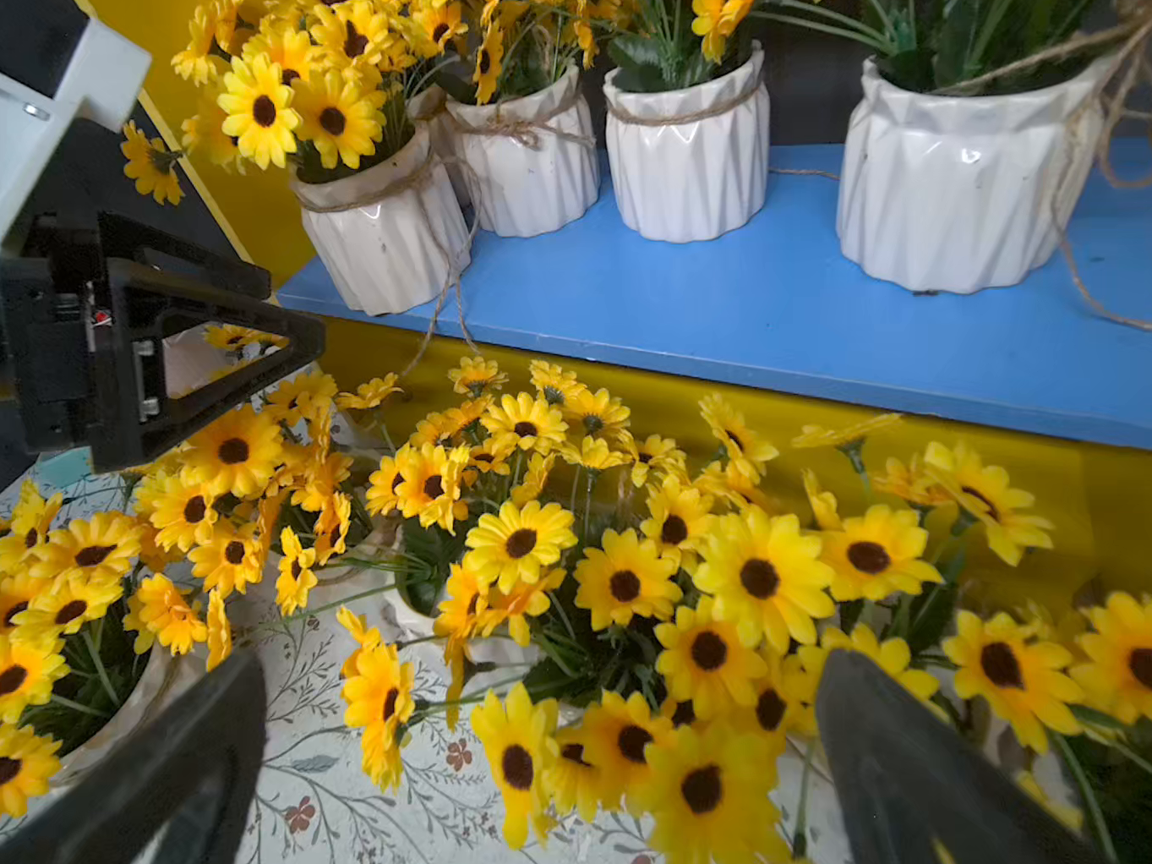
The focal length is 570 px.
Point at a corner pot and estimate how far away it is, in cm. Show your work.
Position in the image: (380, 232)
Edges: (320, 258), (456, 197)
Size in pixels = √((456 - 320)² + (258 - 197)²) = 149 px
True size ≈ 8.7 cm
Depth = focal length × true size / size in pixels = 570 × 8.7 / 149 = 33.3 cm
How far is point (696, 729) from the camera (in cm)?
16.8
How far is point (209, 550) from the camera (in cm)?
27.3
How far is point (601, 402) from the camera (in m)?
0.301
